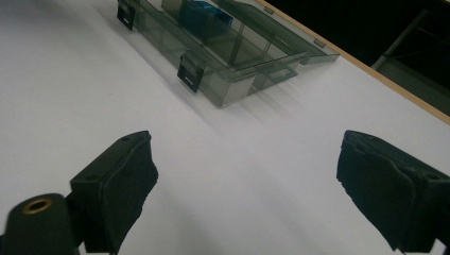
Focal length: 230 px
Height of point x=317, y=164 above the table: 0 millimetres
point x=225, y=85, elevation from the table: 28 millimetres
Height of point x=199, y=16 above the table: 28 millimetres
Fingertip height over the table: 57 millimetres
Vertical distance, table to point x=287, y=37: 42 millimetres
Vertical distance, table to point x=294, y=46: 38 millimetres
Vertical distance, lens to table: 138 millimetres
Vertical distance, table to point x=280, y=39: 35 millimetres
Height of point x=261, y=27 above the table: 34 millimetres
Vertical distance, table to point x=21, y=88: 0 millimetres
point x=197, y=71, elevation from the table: 27 millimetres
